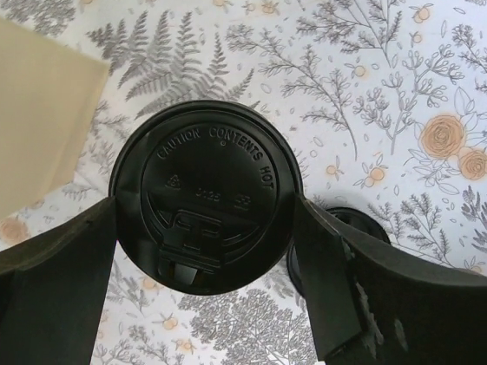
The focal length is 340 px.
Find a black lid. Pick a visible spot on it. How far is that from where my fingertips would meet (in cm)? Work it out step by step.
Where the fingertips would meet: pixel (206, 204), depth ≈ 14.9 cm
Black lid: pixel (206, 179), depth ≈ 14.7 cm
Ahead = object depth - fingertip depth = 14.7 - 14.9 = -0.2 cm
Right of the fingertips ≈ 0.0 cm
Down from the fingertips ≈ -1.1 cm
Total distance = √(ahead² + right² + down²) = √((-0.2)² + 0.0² + (-1.1)²) = 1.1 cm
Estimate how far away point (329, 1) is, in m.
0.28
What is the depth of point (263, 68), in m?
0.29
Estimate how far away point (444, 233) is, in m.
0.32
